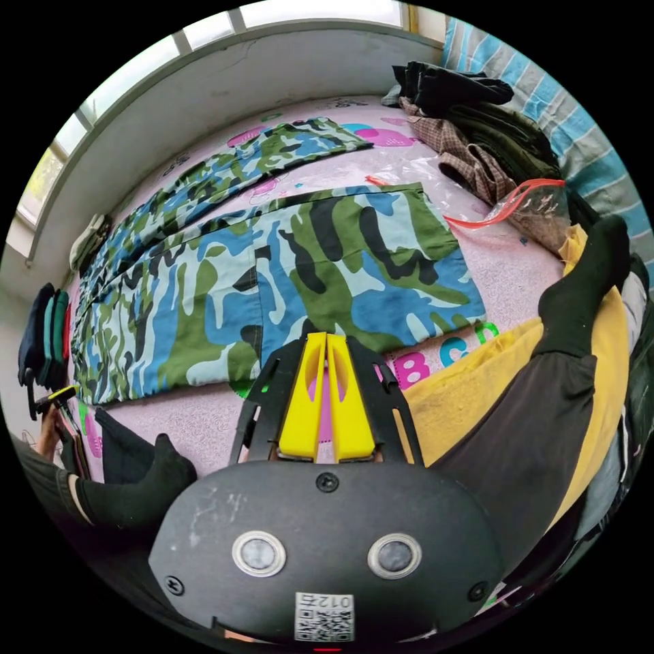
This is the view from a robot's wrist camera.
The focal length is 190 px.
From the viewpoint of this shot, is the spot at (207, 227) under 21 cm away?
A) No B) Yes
A)
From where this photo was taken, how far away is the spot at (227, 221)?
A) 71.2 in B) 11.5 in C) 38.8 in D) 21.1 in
B)
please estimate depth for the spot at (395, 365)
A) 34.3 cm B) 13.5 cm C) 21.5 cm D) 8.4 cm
C)
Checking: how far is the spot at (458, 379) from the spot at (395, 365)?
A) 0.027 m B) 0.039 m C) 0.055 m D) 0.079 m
D)
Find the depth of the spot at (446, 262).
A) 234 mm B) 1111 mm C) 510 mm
A)
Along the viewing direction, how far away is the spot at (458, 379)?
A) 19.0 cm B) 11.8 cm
A)
